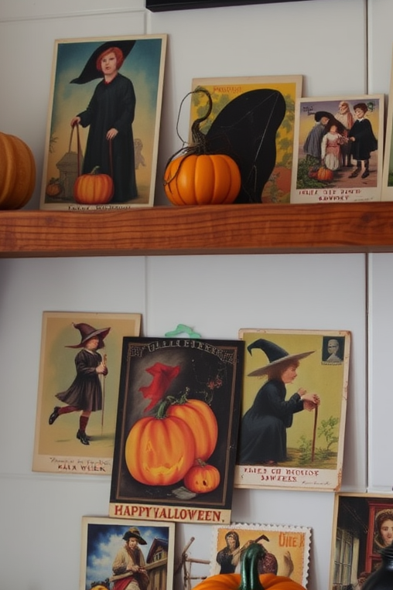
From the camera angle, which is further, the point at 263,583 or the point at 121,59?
the point at 121,59

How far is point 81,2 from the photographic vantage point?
4.82 feet

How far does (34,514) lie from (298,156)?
0.62 meters

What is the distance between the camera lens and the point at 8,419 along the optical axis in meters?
1.48

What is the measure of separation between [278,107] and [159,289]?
29 cm

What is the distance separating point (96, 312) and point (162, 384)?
14 centimetres

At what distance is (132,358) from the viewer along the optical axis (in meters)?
1.42

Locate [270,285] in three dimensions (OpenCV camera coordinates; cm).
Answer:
(10, -1, 138)

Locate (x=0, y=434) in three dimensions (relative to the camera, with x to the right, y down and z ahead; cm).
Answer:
(-28, 20, 149)

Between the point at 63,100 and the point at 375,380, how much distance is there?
22.8 inches

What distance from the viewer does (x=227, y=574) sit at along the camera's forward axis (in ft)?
4.11

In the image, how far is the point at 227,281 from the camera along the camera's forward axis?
140cm

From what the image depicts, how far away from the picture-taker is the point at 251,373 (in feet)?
4.53

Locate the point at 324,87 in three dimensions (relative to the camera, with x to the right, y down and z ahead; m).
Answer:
(0.17, -0.27, 1.37)

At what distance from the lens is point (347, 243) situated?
1155 millimetres

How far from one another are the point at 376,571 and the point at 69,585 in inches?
19.6

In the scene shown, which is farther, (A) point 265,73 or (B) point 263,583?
(A) point 265,73

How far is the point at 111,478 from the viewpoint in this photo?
1416 mm

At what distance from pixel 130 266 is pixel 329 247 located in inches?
13.8

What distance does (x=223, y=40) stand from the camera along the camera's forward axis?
4.61 feet
